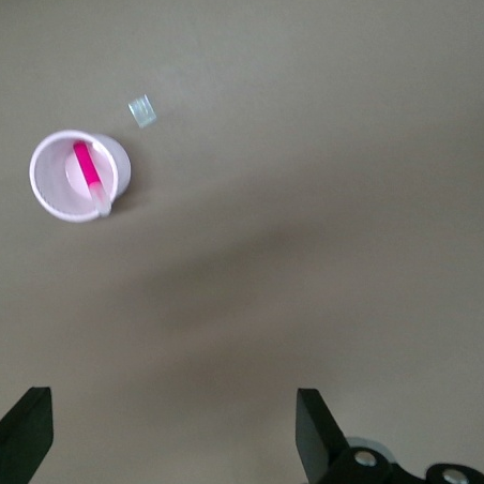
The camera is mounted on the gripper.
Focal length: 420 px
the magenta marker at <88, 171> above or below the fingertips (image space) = above
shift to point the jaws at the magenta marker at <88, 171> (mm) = 109 to the left / 111 up
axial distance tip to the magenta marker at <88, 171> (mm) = 279
